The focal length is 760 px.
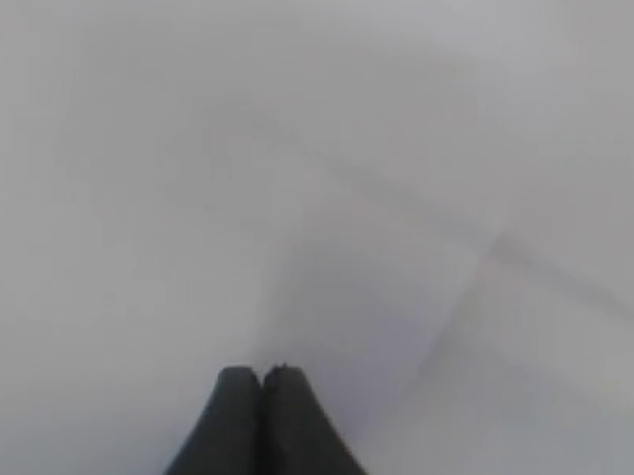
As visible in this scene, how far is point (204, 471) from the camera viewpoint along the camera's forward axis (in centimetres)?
8.5

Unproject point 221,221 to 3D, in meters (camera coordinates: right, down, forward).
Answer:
(-0.017, -0.003, 0.138)

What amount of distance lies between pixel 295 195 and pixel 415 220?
0.023 m

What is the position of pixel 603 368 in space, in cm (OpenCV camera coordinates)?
(5.2, 2.4, 14.6)

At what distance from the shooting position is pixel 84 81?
5.50 inches

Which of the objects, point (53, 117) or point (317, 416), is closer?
point (317, 416)

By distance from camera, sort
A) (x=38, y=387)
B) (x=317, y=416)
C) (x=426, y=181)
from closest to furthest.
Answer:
(x=317, y=416) < (x=38, y=387) < (x=426, y=181)

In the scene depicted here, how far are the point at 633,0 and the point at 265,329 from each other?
10.5 cm

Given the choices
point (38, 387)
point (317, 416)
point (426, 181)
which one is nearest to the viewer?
point (317, 416)

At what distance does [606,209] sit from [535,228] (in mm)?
15

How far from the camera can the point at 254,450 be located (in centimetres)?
9.1

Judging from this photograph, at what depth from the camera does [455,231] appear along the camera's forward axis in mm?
146

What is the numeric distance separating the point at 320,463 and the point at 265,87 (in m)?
0.080

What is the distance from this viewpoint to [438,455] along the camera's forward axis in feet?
0.445

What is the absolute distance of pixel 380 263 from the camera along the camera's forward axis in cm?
14.2

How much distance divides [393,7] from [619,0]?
4.9 cm

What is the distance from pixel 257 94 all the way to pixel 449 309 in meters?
0.054

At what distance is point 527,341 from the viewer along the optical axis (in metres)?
0.144

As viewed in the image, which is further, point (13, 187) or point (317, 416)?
point (13, 187)

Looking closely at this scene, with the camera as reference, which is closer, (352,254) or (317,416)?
(317,416)

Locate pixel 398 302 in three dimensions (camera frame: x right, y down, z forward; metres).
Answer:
(0.015, 0.012, 0.141)

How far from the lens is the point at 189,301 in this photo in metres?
0.133

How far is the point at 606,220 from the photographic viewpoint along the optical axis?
0.502ft
